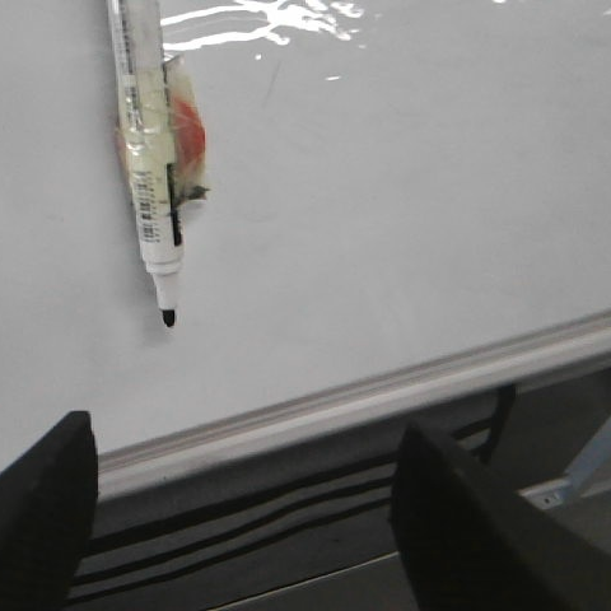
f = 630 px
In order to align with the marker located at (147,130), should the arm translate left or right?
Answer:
Left.
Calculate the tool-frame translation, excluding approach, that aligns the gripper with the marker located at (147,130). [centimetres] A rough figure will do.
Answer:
Left by 3cm and up by 5cm.
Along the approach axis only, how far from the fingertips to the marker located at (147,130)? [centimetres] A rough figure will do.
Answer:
11cm.
